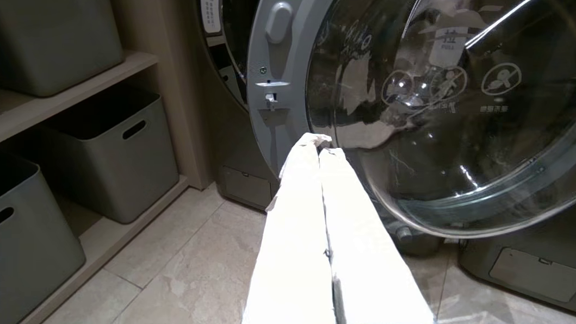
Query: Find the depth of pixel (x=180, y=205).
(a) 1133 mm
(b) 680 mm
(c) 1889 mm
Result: a
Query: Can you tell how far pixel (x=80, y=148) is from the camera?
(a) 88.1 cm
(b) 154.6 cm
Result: a
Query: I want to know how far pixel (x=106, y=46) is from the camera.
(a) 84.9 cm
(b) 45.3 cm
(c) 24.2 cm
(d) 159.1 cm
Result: a
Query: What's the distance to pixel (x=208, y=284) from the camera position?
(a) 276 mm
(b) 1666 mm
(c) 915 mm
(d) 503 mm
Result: c
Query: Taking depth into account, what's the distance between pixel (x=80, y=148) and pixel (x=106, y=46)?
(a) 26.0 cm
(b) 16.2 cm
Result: a
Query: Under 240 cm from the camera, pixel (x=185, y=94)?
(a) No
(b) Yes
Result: b
